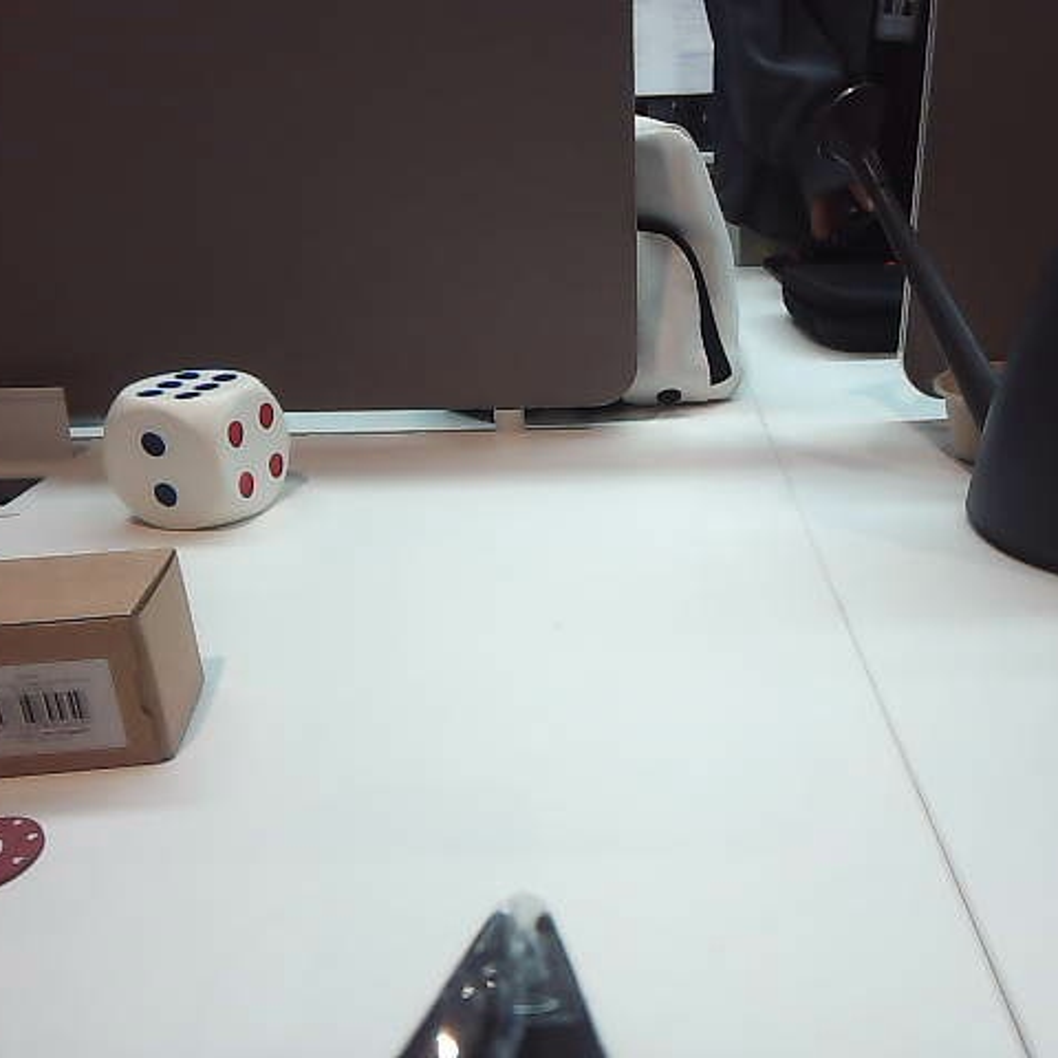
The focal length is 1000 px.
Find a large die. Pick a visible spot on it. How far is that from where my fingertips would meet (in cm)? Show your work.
Where the fingertips would meet: at (520, 916), depth ≈ 9.6 cm
Large die: at (197, 439), depth ≈ 59.5 cm
Forward = object depth - fingertip depth = 59.5 - 9.6 = 49.9 cm
Right of the fingertips ≈ -23.8 cm
Down from the fingertips ≈ -8.8 cm
Straight-line distance = sqrt(forward^2 + right^2 + down^2) = sqrt(49.9^2 + (-23.8)^2 + (-8.8)^2) = 56.0 cm
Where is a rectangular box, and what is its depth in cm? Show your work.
Pixel: (36, 662)
Edge pixels: (35, 559), (53, 770)
Apparent span = sqrt((53 - 35)^2 + (770 - 559)^2) = 212 px
Real span ≈ 8.8 cm
Distance = focal length * real span / apparent span = 1000 * 8.8 / 212 = 41.5 cm
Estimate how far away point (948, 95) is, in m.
0.664
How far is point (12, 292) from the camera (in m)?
0.733
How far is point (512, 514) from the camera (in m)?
0.635
